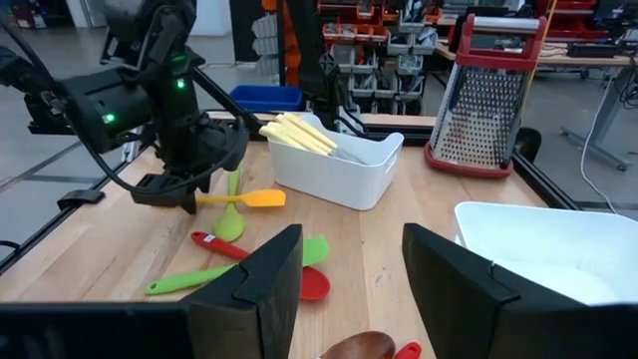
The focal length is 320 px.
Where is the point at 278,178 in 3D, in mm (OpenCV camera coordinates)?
(-70, -7, 539)

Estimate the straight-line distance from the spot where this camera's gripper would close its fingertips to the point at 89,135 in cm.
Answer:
30.5

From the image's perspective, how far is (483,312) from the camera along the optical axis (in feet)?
0.202

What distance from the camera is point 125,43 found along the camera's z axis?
32.6 cm

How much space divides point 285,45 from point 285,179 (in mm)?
2279

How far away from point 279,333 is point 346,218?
0.403 meters

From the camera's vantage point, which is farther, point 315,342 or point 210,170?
point 210,170

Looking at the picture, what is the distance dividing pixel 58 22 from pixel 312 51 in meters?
7.278

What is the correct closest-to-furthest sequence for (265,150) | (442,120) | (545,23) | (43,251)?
(43,251)
(545,23)
(442,120)
(265,150)

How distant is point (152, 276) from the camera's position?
1.223 feet

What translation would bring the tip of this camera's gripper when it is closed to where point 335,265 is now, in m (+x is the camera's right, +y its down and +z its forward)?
(0.007, 0.083, 0.284)

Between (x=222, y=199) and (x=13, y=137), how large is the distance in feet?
11.441

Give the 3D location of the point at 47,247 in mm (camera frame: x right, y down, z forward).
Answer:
(-351, 84, 410)

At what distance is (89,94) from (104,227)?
0.224 m

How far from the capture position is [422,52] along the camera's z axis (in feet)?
6.767

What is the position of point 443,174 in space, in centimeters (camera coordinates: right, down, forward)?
(22.3, -1.5, 58.8)

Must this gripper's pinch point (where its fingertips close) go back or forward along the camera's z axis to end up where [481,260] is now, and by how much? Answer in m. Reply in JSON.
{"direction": "back", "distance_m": 0.033}

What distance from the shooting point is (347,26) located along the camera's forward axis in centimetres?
210.2

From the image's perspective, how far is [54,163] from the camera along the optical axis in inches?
95.70

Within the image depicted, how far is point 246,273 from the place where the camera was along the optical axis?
0.069 metres

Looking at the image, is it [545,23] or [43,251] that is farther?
[545,23]

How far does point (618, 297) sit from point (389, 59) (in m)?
2.078

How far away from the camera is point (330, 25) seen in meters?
2.103

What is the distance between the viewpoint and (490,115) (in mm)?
531

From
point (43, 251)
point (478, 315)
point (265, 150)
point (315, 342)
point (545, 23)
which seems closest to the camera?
point (478, 315)

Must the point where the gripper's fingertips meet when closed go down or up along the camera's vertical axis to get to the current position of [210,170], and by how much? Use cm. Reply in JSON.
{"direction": "up", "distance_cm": 3.3}

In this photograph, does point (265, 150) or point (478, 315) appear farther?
point (265, 150)
